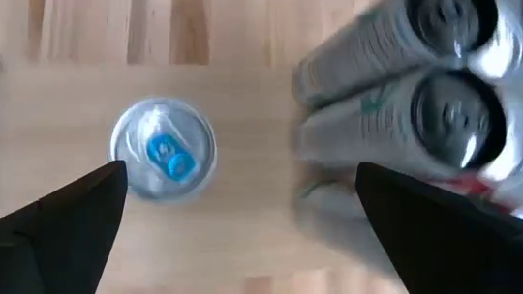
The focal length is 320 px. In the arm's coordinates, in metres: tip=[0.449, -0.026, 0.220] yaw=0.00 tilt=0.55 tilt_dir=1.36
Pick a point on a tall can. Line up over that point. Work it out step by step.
Tall can: pixel (423, 28)
Where the gripper would land: (201, 176)
Gap right in the picture: about 0.099 m
Gap up in the picture: about 0.076 m
Picture right, in the arm's axes = (cos(yaw), sin(yaw)) = (cos(0.00), sin(0.00)) = (1.000, 0.000)
Picture up, in the arm's axes = (-sin(yaw), cos(yaw)) = (0.000, 1.000)
Move = gap right * picture right + gap up * picture up = 0.099 * (1.000, 0.000) + 0.076 * (0.000, 1.000) = (0.099, 0.076) m
New position = tip + move = (0.449, -0.026) + (0.099, 0.076) = (0.548, 0.050) m
Length of the move = sqrt(0.099^2 + 0.076^2) = 0.125 m
Lined up before moving (within 0.02 m)? 0.125 >= 0.02, so no
